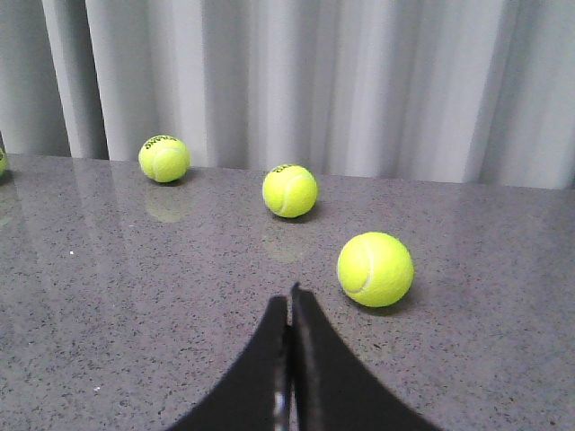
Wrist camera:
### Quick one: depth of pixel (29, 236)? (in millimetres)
499 millimetres

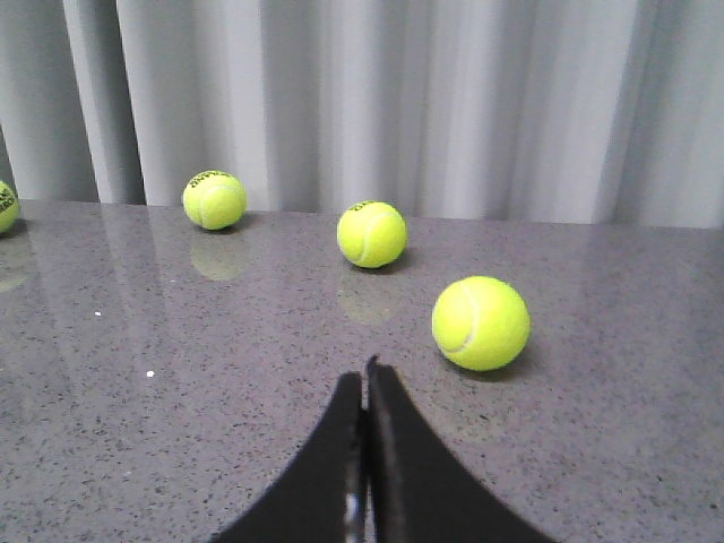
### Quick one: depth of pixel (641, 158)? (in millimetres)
674 millimetres

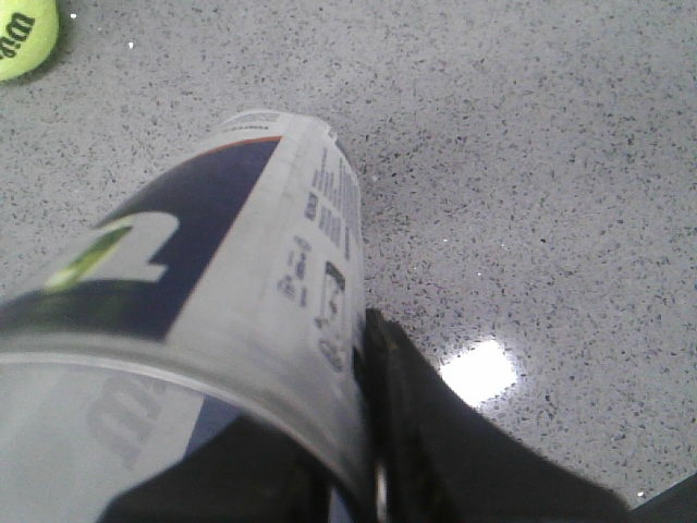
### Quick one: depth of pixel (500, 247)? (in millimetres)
277 millimetres

